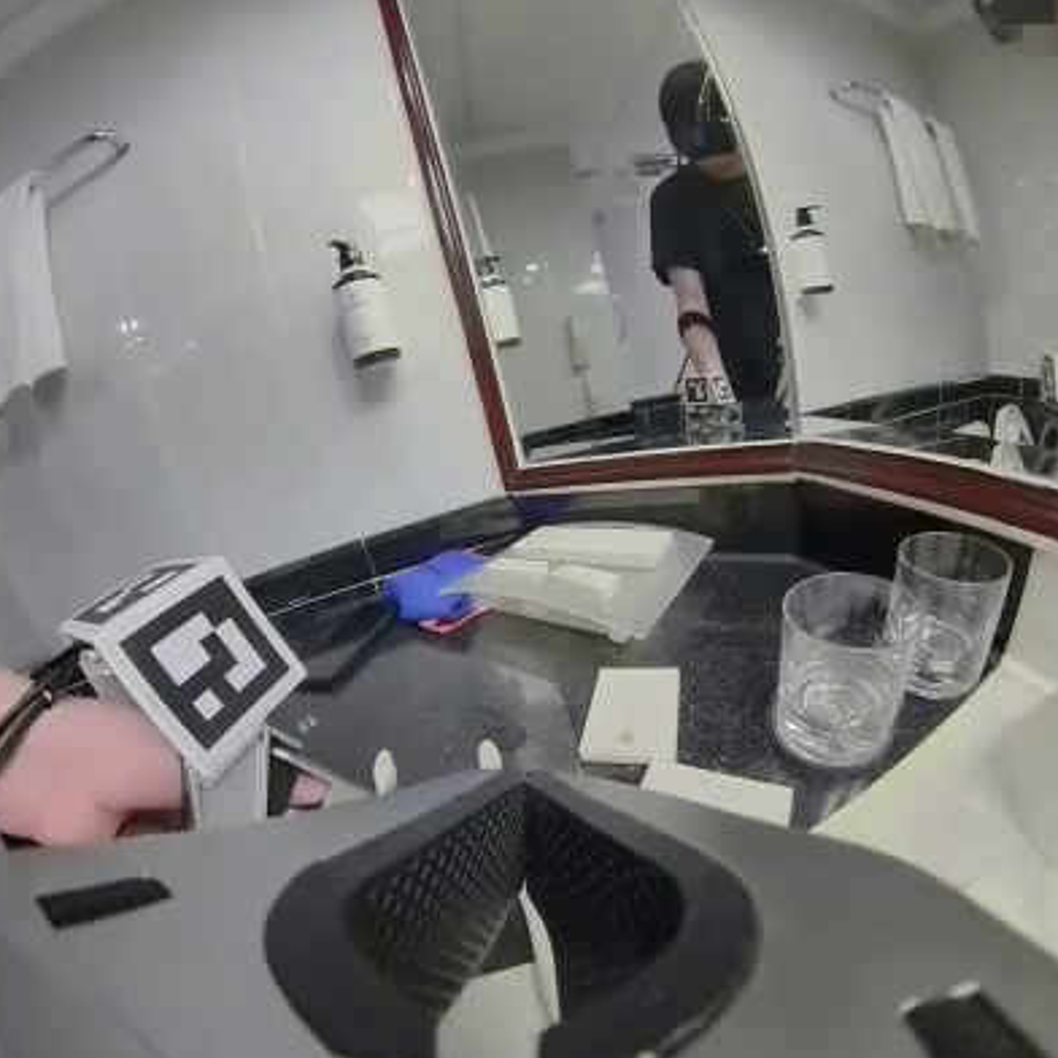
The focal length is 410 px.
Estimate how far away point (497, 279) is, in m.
0.59
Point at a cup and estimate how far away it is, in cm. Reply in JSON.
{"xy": [854, 627], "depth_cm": 21.4}
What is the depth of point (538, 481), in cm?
56.3
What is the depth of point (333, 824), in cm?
6.7
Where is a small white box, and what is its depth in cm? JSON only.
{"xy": [630, 719], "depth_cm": 26.4}
